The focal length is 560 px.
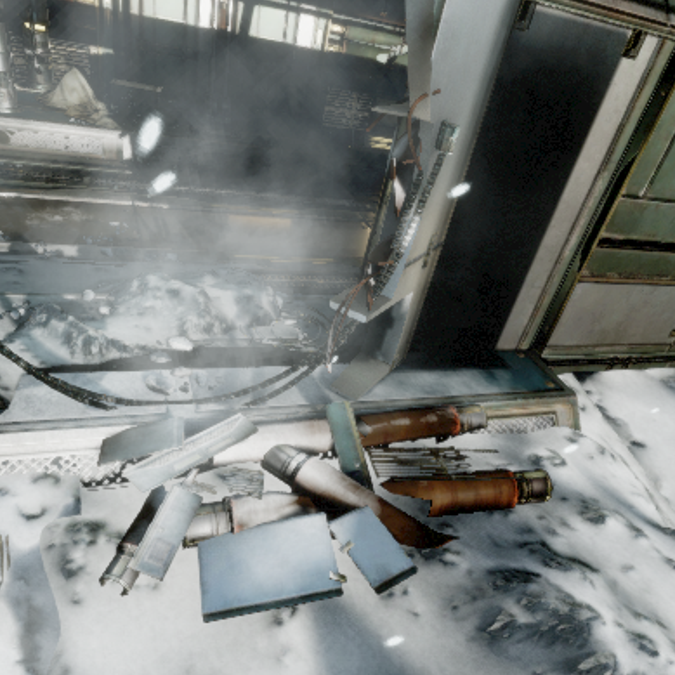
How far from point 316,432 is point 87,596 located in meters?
1.80

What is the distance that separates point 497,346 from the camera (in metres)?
5.60

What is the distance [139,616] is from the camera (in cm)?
290

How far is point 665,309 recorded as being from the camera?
233 inches

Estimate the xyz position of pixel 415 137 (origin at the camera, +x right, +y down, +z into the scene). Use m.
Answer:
(0.46, -1.15, 3.51)

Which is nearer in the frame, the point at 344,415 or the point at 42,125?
the point at 344,415

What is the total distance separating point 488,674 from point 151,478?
224 cm

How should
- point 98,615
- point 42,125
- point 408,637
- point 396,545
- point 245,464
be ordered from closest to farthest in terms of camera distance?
point 98,615, point 408,637, point 396,545, point 245,464, point 42,125

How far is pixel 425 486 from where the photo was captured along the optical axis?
3727 mm

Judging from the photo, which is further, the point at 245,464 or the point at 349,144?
the point at 349,144

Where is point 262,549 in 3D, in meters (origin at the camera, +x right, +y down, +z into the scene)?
(-0.44, 1.26, 3.14)

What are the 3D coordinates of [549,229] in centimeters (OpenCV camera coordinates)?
(183, -89, 502)

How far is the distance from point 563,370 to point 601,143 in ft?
7.40

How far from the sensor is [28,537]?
3096 mm

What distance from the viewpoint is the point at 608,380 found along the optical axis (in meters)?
6.03

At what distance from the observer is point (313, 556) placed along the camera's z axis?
10.2 ft

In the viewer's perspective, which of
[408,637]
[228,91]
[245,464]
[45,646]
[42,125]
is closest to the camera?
[45,646]

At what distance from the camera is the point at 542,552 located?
3414mm

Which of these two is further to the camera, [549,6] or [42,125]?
[42,125]

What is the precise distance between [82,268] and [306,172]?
210 inches

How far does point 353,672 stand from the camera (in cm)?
286

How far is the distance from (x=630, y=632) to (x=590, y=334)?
346 centimetres

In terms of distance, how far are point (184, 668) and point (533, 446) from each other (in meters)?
3.31
